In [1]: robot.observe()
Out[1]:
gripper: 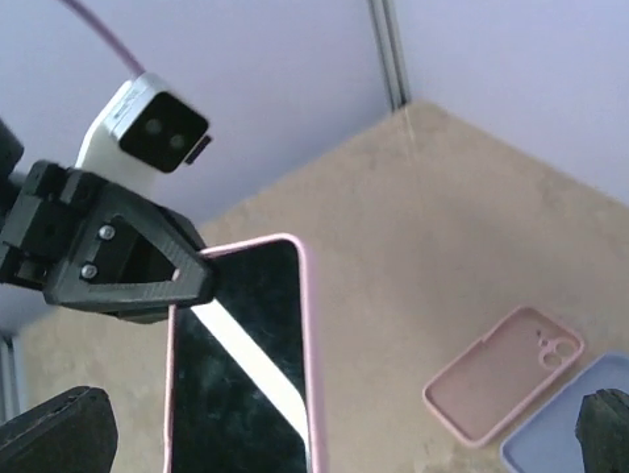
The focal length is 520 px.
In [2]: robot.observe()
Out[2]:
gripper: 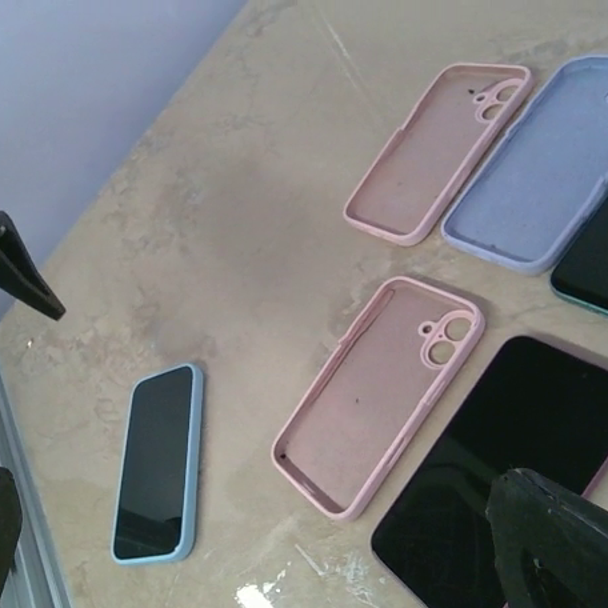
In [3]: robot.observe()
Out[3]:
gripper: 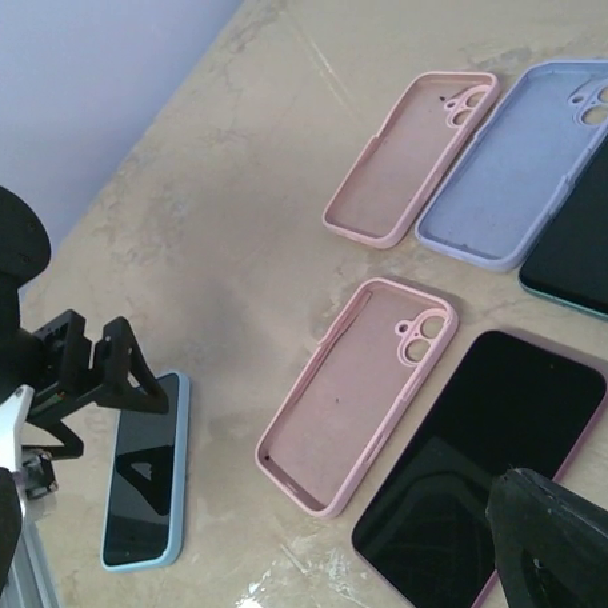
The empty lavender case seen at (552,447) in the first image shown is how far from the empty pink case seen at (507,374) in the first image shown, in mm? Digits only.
77

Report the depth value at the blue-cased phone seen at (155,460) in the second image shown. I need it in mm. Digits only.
407

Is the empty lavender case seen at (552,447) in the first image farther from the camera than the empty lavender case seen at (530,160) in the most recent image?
Yes.

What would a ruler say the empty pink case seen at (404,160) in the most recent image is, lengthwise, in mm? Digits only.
160

